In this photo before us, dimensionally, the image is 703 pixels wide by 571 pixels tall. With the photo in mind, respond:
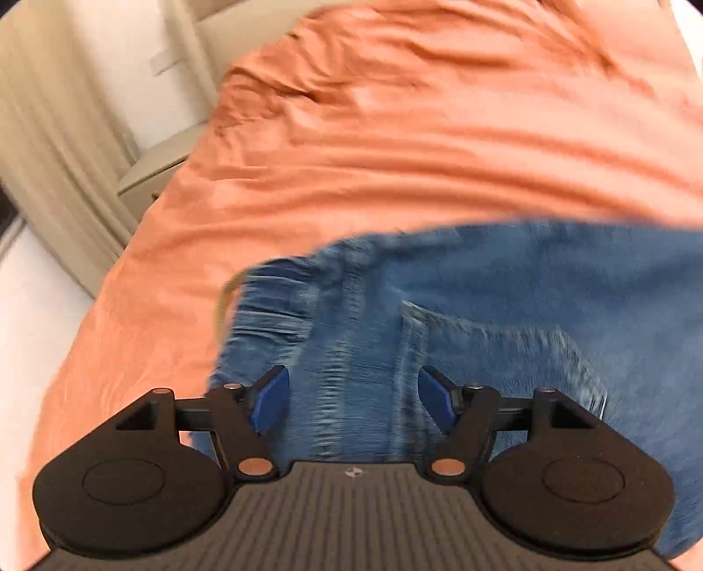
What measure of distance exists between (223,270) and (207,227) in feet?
0.27

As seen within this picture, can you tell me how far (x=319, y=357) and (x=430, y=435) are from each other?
0.287 feet

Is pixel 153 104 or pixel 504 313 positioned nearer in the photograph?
pixel 504 313

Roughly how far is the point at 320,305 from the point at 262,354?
54 millimetres

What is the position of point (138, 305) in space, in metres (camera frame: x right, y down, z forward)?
(-0.246, 0.014, 0.323)

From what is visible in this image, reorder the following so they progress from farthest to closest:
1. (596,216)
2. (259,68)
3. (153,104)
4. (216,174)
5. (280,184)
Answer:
(153,104)
(259,68)
(216,174)
(280,184)
(596,216)

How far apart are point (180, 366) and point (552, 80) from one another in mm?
734

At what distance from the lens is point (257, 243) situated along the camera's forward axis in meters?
0.32

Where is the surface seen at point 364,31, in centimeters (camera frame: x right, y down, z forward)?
(2.6, -56.4, 54.4)

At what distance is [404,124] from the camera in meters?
0.42

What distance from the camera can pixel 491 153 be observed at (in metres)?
0.33

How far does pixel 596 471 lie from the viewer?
4.8 cm

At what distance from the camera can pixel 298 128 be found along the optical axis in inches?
19.09

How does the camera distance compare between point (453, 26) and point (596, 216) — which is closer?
point (596, 216)

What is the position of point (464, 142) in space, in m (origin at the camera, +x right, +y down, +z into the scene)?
(0.138, -0.184, 0.357)

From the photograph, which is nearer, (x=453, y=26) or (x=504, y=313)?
(x=504, y=313)

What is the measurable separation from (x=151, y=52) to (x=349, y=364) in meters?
1.38

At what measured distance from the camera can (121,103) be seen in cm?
96.3

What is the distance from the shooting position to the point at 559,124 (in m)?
0.35

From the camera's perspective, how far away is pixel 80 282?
35.32 inches

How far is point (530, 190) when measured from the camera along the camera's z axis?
28.5 centimetres

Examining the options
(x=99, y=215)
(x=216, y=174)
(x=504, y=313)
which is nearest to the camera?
(x=504, y=313)

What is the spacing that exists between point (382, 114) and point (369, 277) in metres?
0.34
